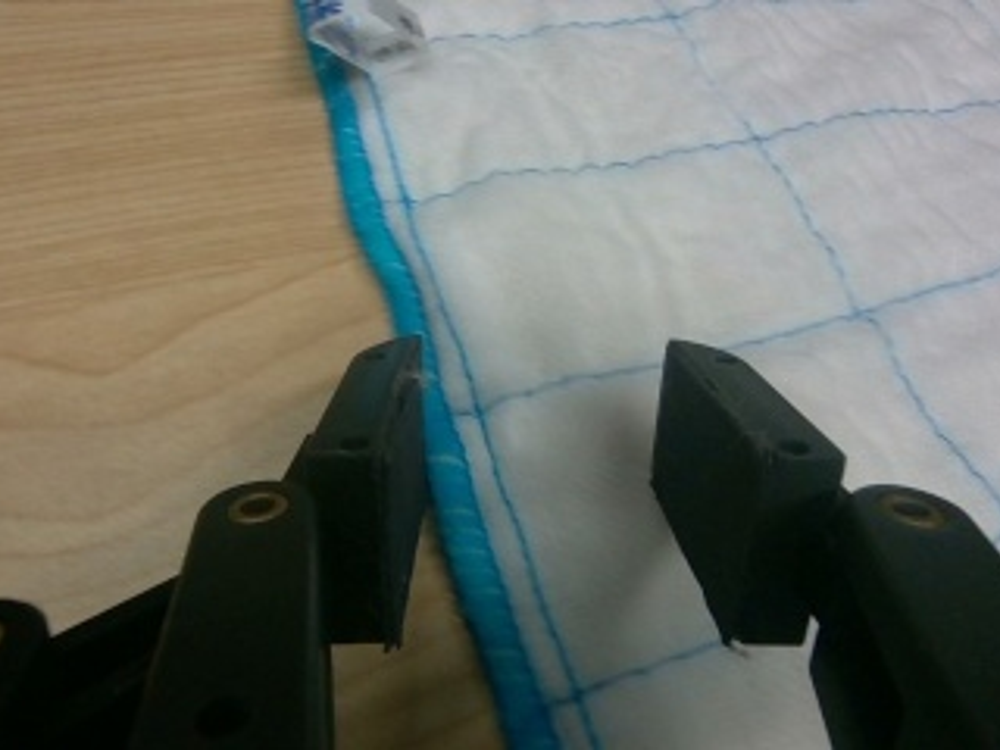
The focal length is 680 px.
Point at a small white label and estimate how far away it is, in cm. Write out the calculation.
Location: (367, 29)
Opposite edges: (310, 35), (423, 35)
Size in the image = 423 - 310 = 113 px
Real size ≈ 2.6 cm
Distance = focal length * real size / size in the image = 680 * 2.6 / 113 = 15.6 cm
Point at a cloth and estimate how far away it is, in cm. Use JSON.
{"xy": [820, 185], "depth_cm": 14.8}
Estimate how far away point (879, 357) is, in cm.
12.7
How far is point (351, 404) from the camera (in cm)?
8.1
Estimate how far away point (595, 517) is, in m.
0.11
